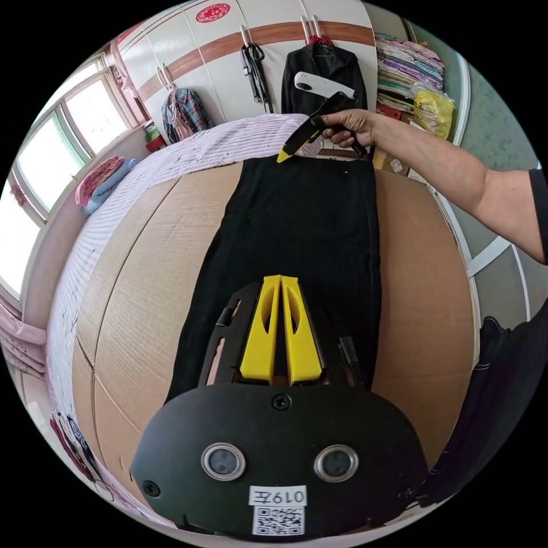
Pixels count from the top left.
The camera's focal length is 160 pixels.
pixel (180, 271) depth value: 36 cm
pixel (298, 221) minus pixel (377, 272) depth: 8 cm
viewer distance to pixel (406, 351): 21 cm
distance from pixel (256, 155) to pixel (233, 214): 44 cm
